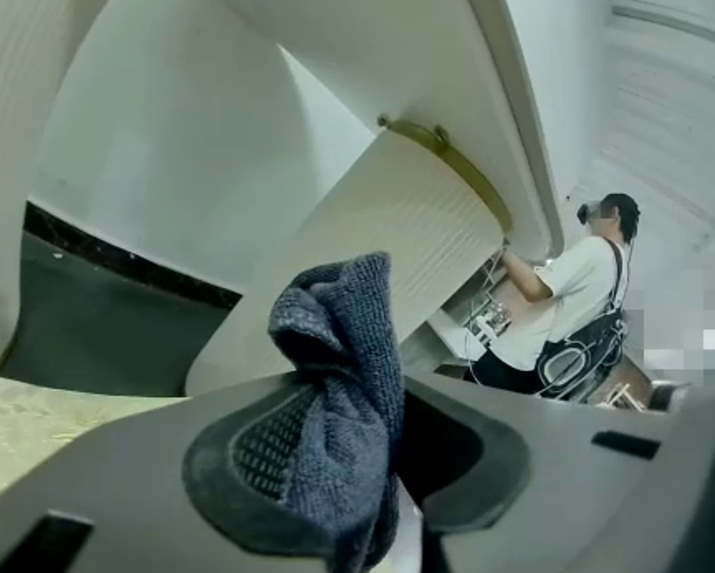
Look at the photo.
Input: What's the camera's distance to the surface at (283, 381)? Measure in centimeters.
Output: 9.8 centimeters
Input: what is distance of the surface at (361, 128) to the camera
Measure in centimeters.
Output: 61.3 centimeters
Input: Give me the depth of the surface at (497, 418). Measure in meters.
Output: 0.068 meters
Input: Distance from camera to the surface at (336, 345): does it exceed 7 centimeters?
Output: yes
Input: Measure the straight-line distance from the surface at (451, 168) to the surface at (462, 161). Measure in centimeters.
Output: 1.8 centimeters
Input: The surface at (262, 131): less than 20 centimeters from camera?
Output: no
